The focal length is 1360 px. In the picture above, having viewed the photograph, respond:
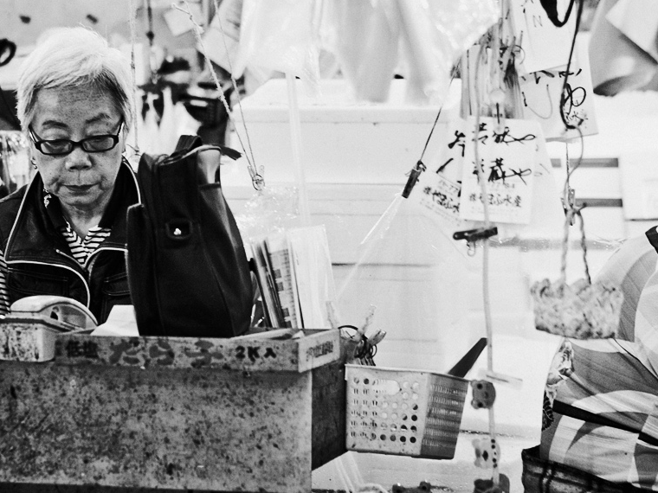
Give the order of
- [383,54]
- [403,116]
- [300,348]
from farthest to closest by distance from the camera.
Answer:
1. [403,116]
2. [300,348]
3. [383,54]

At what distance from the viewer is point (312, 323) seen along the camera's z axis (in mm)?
3839

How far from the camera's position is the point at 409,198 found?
619cm

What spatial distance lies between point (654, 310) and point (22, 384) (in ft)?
5.82

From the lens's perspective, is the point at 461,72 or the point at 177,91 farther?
the point at 177,91

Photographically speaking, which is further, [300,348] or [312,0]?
[300,348]

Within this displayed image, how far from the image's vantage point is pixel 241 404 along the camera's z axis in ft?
11.7

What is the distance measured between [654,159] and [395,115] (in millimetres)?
2203

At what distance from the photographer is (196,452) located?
11.8 feet

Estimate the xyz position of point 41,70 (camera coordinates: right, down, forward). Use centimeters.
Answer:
(-100, -62, 468)

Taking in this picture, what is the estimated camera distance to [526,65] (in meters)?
5.05

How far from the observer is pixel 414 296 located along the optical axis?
7425 mm

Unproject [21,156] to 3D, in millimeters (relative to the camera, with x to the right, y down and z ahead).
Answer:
(-1579, -458, 6868)

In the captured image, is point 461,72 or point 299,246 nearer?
point 299,246

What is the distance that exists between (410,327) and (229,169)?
150 cm

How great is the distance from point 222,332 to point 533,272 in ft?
20.4

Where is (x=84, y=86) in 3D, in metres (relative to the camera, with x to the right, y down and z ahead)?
(-0.85, -0.56, 4.67)

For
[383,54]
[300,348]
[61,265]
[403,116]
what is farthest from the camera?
[403,116]

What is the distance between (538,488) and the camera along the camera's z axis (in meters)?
4.01

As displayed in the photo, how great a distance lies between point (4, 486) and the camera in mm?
3905

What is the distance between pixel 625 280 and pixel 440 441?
739 mm

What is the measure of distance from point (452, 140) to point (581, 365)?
4.15ft

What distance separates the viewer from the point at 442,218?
5.08 metres
